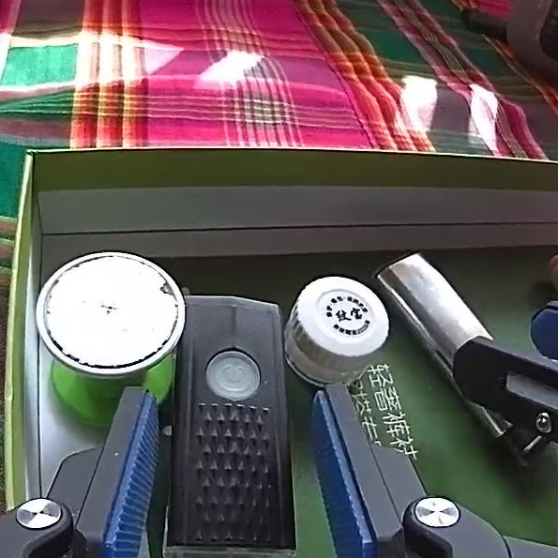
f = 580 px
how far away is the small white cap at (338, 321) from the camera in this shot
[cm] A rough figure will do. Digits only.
15
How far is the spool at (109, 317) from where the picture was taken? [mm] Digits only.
128
